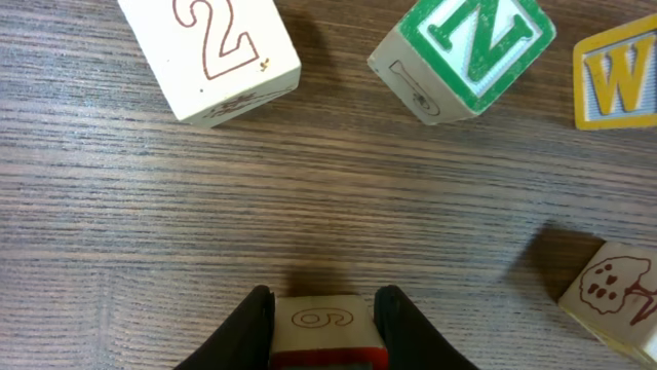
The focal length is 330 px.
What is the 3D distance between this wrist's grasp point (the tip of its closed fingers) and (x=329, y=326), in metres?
0.010

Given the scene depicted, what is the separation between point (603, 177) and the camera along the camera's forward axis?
0.393ft

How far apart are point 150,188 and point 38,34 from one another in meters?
0.053

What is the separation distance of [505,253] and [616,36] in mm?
74

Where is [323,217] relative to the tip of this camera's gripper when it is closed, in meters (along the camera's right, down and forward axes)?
(-0.001, -0.023, 0.014)

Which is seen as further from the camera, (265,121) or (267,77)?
(265,121)

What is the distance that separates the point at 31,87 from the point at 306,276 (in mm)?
100

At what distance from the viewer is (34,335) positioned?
0.337 ft

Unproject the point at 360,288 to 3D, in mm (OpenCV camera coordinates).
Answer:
(10, 35, 113)

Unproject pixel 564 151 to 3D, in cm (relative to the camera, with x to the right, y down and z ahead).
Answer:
(8.3, -1.2, 11.7)

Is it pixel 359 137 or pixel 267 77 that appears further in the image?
pixel 359 137

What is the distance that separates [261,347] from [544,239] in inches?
4.09

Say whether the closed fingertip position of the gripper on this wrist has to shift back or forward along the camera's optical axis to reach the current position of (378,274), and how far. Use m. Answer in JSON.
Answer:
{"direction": "forward", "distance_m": 0.018}

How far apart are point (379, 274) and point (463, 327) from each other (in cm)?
3.8

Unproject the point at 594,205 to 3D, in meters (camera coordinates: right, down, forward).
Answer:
(0.097, 0.007, 0.121)

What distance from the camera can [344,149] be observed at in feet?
0.355

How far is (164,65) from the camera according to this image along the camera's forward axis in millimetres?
73

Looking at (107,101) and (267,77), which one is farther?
(107,101)

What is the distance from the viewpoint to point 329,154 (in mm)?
108

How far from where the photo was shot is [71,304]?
10.3 cm

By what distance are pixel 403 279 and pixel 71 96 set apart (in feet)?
0.390

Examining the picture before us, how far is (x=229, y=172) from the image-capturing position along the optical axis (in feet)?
0.344

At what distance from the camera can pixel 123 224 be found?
0.103 m

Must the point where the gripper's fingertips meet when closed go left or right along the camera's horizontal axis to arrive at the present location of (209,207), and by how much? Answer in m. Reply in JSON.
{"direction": "left", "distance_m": 0.037}

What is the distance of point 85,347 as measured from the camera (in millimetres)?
105
